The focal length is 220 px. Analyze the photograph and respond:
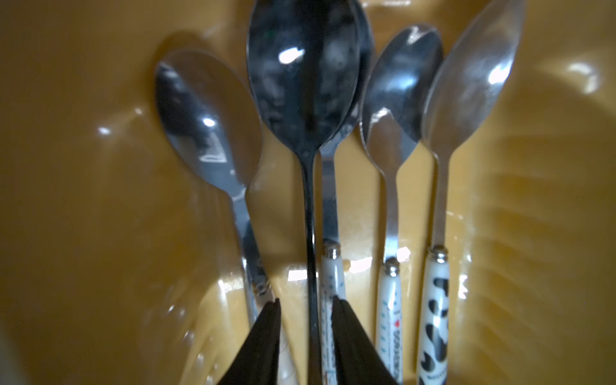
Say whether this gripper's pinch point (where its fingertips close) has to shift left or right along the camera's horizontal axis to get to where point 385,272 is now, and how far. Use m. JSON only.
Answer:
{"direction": "right", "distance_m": 0.041}

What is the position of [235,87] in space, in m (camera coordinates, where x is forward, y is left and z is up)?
(0.077, 0.024, 0.033)

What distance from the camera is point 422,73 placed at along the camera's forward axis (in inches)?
3.13

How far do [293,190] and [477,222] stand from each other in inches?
3.65

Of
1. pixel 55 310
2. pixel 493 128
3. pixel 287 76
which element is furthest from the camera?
pixel 493 128

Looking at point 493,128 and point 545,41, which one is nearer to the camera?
point 545,41

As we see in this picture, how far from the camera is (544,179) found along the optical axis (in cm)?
8.4

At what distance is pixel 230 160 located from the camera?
84 millimetres

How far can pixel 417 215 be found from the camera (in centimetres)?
10.7

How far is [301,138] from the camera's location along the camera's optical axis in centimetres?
8.4

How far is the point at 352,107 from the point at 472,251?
0.095 metres

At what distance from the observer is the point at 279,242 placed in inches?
4.15

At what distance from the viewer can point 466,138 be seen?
0.318ft

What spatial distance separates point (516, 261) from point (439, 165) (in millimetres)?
53

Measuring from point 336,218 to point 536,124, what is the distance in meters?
0.086

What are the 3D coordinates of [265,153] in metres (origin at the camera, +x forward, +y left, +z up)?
(0.095, 0.017, 0.014)

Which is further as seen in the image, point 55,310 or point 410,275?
point 410,275

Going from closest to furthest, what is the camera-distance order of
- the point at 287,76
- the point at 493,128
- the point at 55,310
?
the point at 55,310
the point at 287,76
the point at 493,128

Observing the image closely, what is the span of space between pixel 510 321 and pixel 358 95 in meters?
0.123

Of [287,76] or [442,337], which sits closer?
[287,76]

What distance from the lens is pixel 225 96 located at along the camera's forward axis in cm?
7.6

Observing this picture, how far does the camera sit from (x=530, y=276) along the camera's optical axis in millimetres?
93

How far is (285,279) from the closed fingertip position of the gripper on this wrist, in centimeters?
1.8

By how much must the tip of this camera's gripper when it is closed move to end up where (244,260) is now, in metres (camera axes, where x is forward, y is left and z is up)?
(0.009, 0.028, 0.017)

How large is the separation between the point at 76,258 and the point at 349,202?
9.3cm

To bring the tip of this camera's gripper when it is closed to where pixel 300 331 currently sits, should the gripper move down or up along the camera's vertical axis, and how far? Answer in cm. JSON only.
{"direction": "down", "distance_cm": 2.3}

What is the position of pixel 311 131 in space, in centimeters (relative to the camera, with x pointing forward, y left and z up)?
(8.3, -0.3, 2.0)
